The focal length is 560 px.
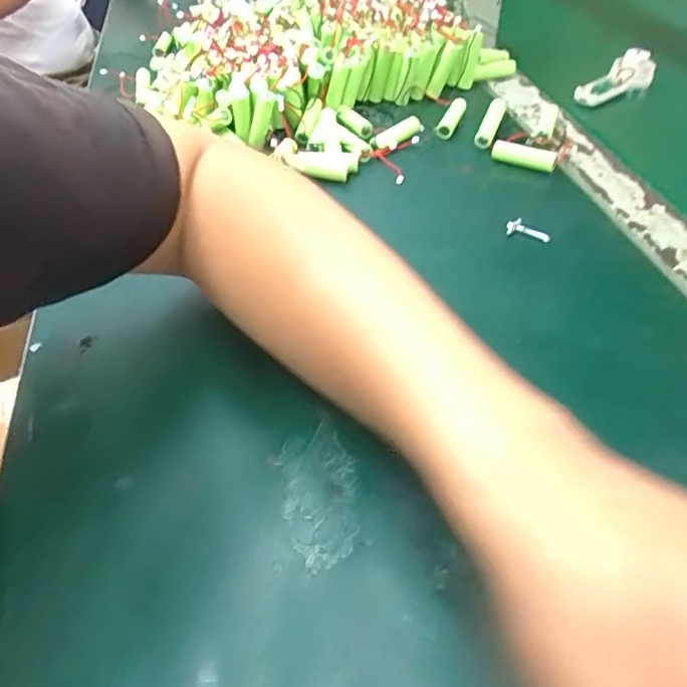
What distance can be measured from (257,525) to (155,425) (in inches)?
3.53

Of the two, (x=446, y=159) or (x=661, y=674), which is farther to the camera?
(x=446, y=159)

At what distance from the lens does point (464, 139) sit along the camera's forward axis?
493 millimetres

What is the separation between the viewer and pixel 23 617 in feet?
0.780

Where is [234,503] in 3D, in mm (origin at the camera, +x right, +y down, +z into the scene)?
(-51, 75, 263)

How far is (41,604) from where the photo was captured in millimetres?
241

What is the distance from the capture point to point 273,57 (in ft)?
1.598

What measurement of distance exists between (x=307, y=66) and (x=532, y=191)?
0.227m

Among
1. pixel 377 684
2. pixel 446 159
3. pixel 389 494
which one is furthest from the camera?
pixel 446 159

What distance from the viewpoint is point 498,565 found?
0.537ft

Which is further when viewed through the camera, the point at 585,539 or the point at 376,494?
the point at 376,494

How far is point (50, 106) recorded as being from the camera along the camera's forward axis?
223 mm

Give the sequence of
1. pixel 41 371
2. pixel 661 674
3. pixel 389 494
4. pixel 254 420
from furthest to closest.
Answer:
pixel 41 371
pixel 254 420
pixel 389 494
pixel 661 674

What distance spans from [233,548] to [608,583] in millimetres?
155

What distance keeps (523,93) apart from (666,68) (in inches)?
16.39

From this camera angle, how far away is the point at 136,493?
27.2 centimetres

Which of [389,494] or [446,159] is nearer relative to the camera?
[389,494]

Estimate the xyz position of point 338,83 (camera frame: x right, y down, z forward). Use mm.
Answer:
(-4, -238, 515)

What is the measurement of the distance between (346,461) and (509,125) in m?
0.388

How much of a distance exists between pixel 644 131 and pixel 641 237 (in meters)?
0.711

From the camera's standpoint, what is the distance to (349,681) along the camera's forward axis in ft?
0.717

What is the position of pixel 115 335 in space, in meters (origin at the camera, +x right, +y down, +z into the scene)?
(-0.141, -0.005, 0.346)

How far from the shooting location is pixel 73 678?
0.733 ft
